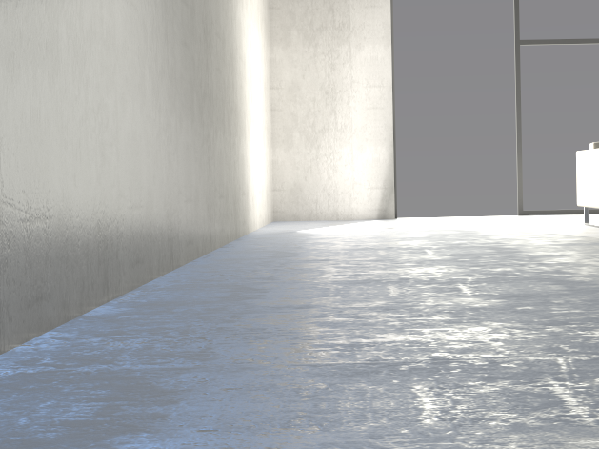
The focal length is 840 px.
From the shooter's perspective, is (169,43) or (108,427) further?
(169,43)

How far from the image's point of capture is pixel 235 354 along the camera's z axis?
201 centimetres

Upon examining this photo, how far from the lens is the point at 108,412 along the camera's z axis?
60.6 inches

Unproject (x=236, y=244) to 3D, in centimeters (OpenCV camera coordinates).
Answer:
(-40, 13, 546)

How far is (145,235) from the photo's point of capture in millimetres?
3456

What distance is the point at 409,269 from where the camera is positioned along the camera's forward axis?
146 inches

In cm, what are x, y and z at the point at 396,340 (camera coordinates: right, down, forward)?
(24, 29, 209)

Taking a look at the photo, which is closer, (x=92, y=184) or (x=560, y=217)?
(x=92, y=184)

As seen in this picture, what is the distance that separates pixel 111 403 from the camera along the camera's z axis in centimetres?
160

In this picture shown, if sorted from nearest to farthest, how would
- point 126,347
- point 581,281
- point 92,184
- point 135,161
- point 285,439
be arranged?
point 285,439
point 126,347
point 92,184
point 581,281
point 135,161

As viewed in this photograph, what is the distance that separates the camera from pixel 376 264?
396 centimetres

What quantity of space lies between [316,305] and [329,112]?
225 inches

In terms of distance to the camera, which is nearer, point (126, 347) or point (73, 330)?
point (126, 347)

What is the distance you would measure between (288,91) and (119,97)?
17.3 feet

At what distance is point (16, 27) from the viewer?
2.20m

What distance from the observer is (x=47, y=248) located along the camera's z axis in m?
2.40

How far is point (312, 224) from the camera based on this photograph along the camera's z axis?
25.1ft

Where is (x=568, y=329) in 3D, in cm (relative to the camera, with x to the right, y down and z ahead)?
(70, 27, 216)

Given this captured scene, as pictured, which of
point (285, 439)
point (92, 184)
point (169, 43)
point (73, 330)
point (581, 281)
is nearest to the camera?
point (285, 439)

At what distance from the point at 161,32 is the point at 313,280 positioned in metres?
1.31

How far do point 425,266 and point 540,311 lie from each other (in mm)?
1355

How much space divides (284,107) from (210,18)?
3301 mm

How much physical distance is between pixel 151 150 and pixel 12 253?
4.78 feet
